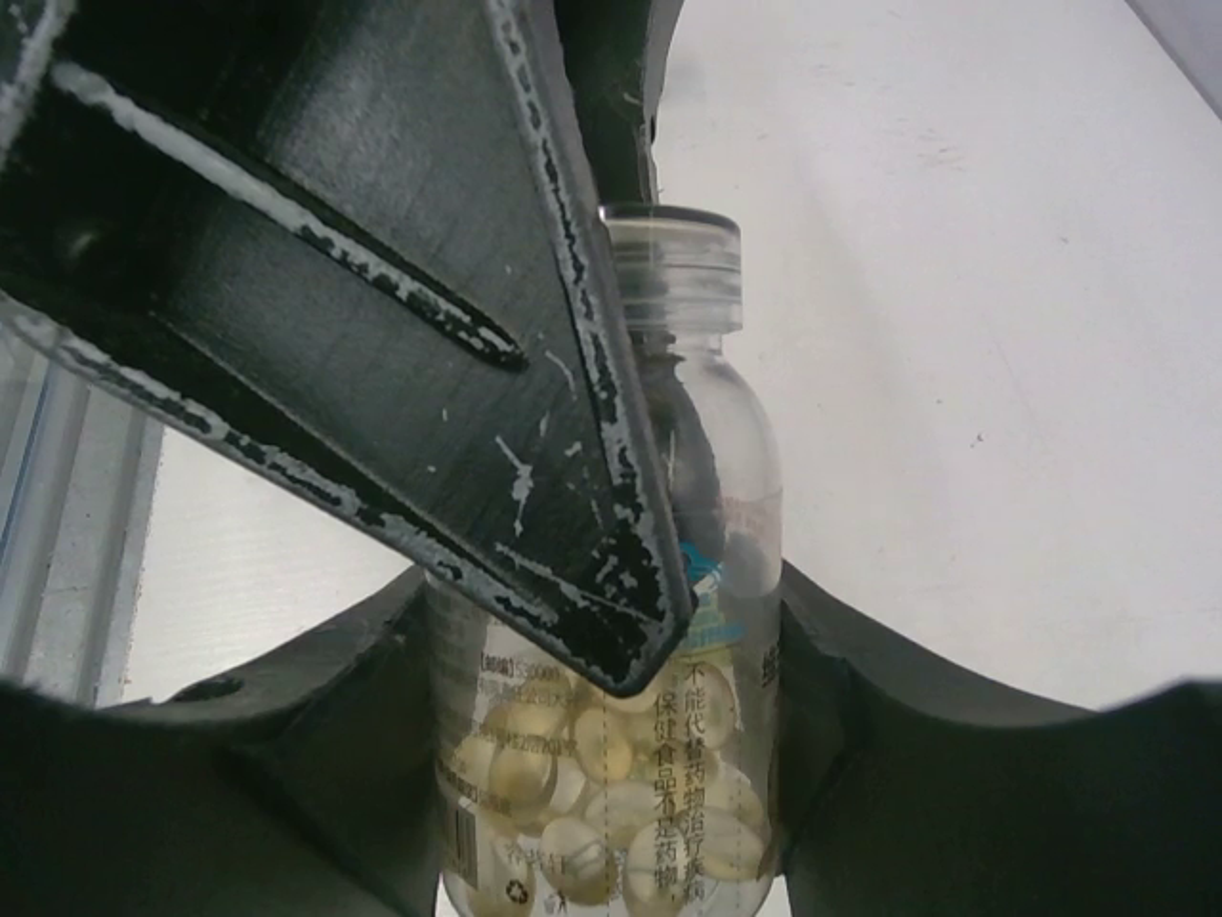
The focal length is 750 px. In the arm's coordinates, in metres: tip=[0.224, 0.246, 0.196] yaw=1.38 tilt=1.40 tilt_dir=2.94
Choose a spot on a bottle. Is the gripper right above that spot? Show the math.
Bottle: at (592, 803)
Going straight down, the gripper lands at: (606, 551)
Error right in the picture ≈ -0.004 m
Error up in the picture ≈ -0.050 m
Picture right, in the arm's axes = (cos(yaw), sin(yaw)) = (cos(1.38), sin(1.38)) = (0.190, 0.982)
Picture up, in the arm's axes = (-sin(yaw), cos(yaw)) = (-0.982, 0.190)
Move = error right · picture right + error up · picture up = -0.004 · (0.190, 0.982) + (-0.050) · (-0.982, 0.190) = (0.048, -0.013) m
Target = tip + move = (0.224, 0.246) + (0.048, -0.013) = (0.272, 0.233) m
Length of the move = √(0.048² + (-0.013)²) = 0.050 m
Lined up (within 0.02 m)? 0.050 ≥ 0.02, so no
